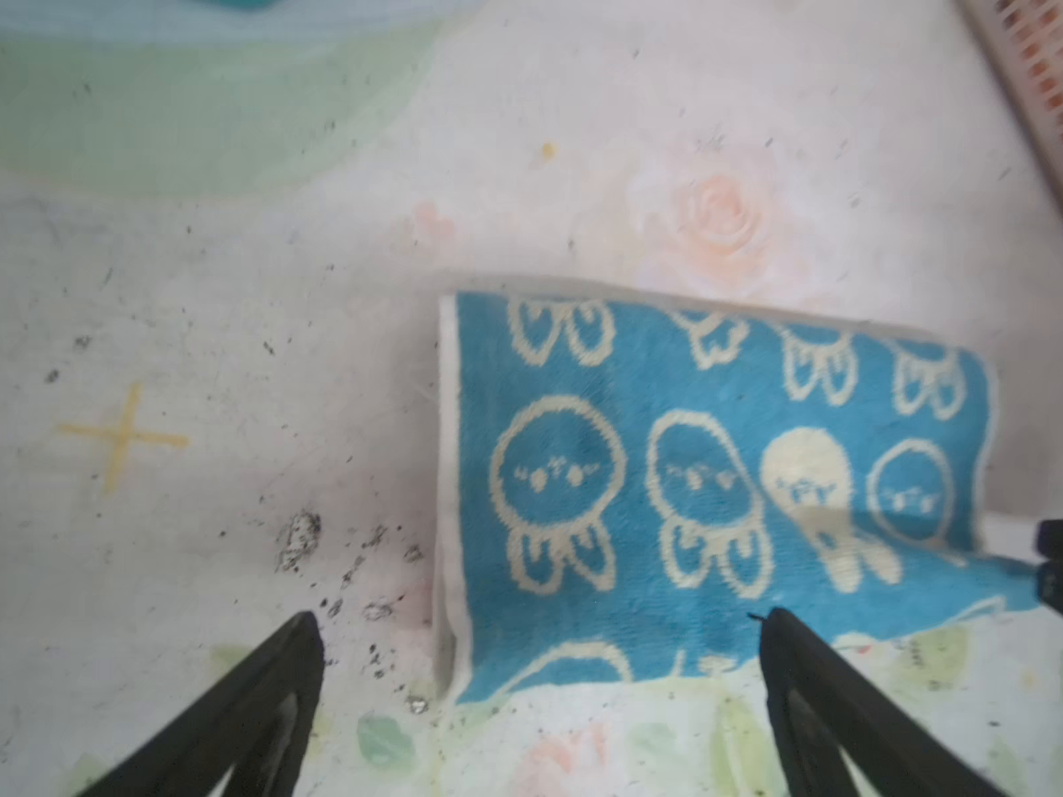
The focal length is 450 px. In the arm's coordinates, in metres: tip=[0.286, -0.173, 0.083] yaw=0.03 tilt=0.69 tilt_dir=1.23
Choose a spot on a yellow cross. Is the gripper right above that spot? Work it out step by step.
Yellow cross: pixel (123, 439)
Going straight down, the gripper lands at: (497, 586)
Error right in the image ≈ -0.112 m
Error up in the image ≈ 0.043 m
Image right, in the arm's axes = (cos(yaw), sin(yaw)) = (cos(0.03), sin(0.03)) = (1.000, 0.030)
Image up, in the arm's axes = (-sin(yaw), cos(yaw)) = (-0.030, 1.000)
Move = error right · image right + error up · image up = -0.112 · (1.000, 0.030) + 0.043 · (-0.030, 1.000) = (-0.113, 0.040) m
Target = tip + move = (0.286, -0.173) + (-0.113, 0.040) = (0.173, -0.133) m
Distance to move = √((-0.113)² + 0.040²) = 0.120 m
Lined up (within 0.02 m)? 0.120 ≥ 0.02, so no
